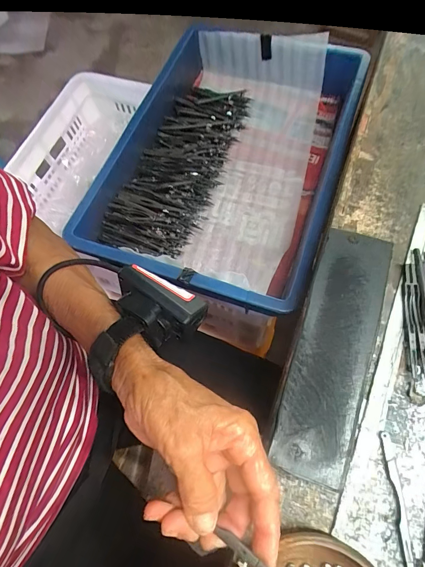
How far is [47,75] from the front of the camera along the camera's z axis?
1.320m

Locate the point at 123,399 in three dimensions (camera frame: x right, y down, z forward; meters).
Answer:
(-0.059, 0.077, 0.221)

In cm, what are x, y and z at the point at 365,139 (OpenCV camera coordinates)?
(16.6, -15.7, 36.1)

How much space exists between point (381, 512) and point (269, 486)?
107 millimetres

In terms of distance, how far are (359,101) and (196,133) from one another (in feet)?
0.739

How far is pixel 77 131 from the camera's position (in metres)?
0.624

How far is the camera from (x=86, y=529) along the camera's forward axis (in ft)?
1.064

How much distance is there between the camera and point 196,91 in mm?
531

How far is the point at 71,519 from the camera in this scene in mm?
323

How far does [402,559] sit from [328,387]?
0.119 meters

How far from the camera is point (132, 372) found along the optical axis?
8.31 inches

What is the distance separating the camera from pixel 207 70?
544mm

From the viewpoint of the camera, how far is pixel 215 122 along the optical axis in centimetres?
48.6

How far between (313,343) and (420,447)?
10.9cm

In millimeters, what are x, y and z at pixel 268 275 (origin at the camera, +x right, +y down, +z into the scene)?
(71, -11, 423)

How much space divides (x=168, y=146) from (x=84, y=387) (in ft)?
1.126

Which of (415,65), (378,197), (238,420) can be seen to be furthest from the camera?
(415,65)

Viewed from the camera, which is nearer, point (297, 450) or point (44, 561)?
point (297, 450)

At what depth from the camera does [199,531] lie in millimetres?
193

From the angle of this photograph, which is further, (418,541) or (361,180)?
(361,180)

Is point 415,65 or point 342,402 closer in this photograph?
point 342,402

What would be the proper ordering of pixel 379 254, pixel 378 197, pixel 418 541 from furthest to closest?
pixel 378 197
pixel 379 254
pixel 418 541

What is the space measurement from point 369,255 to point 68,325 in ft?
0.880
